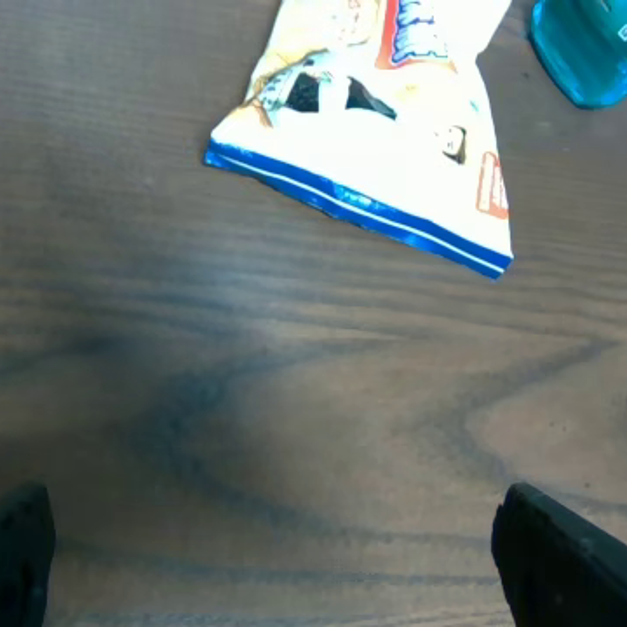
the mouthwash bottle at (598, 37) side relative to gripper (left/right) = right
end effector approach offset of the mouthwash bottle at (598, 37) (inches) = 10.5
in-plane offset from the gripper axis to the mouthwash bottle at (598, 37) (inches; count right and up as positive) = 7.0, 2.9
